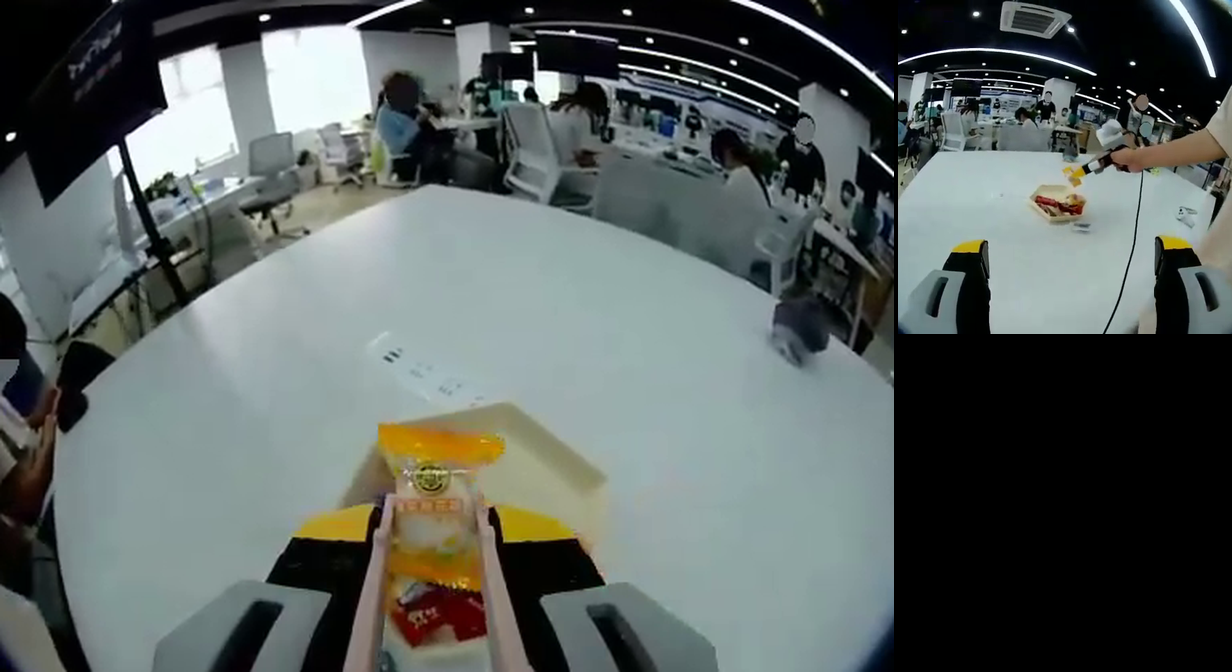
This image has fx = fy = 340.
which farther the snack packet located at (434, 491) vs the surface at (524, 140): the surface at (524, 140)
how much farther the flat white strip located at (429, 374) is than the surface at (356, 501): 0.141 metres
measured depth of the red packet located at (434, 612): 0.175 metres
